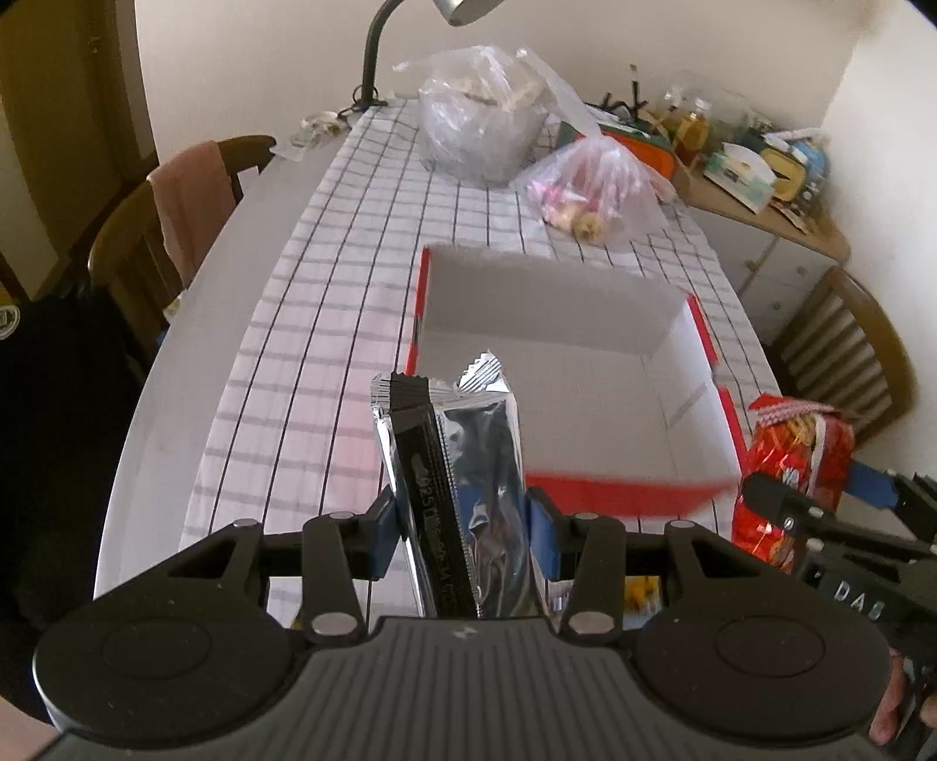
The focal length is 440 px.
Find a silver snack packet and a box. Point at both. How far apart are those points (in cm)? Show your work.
Silver snack packet: at (450, 445), depth ≈ 13.6 cm
Box: at (629, 426), depth ≈ 42.3 cm
Offset in the image plane ≈ 17.3 cm
Depth offset = 42.3 - 13.6 = 28.7 cm
Straight-line distance = √(offset in the image plane² + depth offset²) = √(17.3² + 28.7²) = 33.5 cm
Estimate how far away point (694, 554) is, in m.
0.082
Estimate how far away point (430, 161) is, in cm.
64.9
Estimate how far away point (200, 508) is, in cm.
31.3
